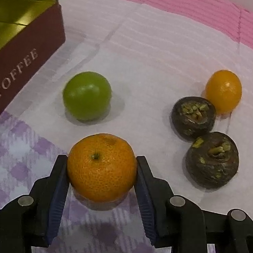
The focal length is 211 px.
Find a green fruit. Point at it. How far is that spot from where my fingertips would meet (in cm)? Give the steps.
Where the fingertips would meet: pixel (101, 164), depth ~ 12.9 cm
Green fruit: pixel (87, 96), depth ~ 14.8 cm
Ahead = object depth - fingertip depth = 14.8 - 12.9 = 1.9 cm
Right of the fingertips ~ -1.0 cm
Down from the fingertips ~ -4.4 cm
Distance = sqrt(ahead**2 + right**2 + down**2) = sqrt(1.9**2 + (-1.0)**2 + (-4.4)**2) = 4.9 cm
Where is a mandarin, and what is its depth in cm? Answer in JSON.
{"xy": [102, 171], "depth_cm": 9.9}
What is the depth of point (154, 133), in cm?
16.0
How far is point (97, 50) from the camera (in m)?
0.222
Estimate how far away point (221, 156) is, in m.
0.119
